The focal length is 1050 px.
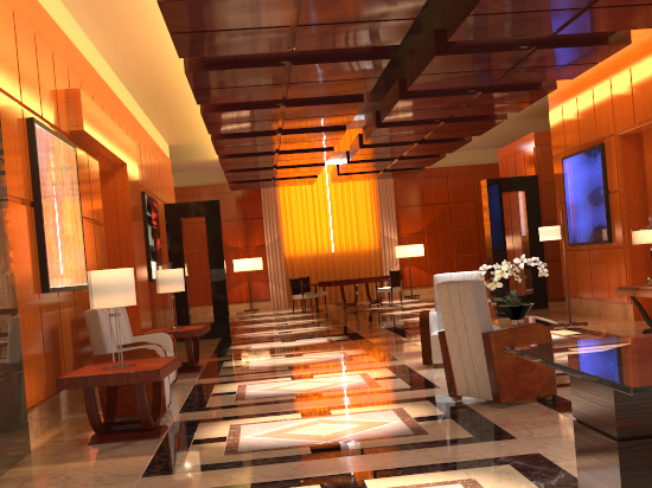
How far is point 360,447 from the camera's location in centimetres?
661

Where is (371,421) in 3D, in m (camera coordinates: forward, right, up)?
(7.65, 0.33, -1.30)

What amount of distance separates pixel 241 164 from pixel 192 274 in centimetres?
1021

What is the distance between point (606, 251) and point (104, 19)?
788 centimetres

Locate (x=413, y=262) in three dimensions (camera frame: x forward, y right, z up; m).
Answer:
(30.95, 2.58, -0.55)

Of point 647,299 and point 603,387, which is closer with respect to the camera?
point 603,387

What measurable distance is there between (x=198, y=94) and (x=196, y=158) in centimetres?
1506

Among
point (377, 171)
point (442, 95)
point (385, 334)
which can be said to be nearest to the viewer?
point (442, 95)

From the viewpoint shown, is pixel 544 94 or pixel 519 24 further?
pixel 544 94

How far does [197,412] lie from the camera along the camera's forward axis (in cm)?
899

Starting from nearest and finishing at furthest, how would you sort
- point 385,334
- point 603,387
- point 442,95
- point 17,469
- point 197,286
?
1. point 603,387
2. point 17,469
3. point 442,95
4. point 385,334
5. point 197,286

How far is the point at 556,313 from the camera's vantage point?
1778cm

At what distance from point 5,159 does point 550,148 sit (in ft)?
50.3

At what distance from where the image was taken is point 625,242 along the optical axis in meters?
14.7

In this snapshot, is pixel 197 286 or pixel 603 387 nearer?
pixel 603 387

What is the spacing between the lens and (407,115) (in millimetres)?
15704

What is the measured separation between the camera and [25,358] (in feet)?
26.1

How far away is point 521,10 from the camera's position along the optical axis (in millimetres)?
9349

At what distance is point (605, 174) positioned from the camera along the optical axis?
1515 centimetres

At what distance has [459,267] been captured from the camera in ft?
102

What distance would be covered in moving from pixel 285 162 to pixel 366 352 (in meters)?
8.59

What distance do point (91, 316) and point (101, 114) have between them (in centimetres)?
395

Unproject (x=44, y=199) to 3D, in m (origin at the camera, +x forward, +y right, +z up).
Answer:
(8.95, -2.36, 0.37)
